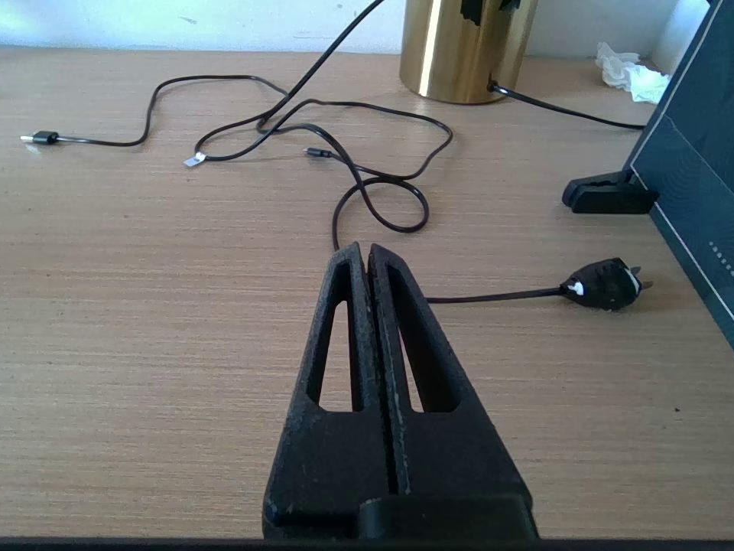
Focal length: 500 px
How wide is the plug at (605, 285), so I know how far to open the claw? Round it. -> 3 cm wide.
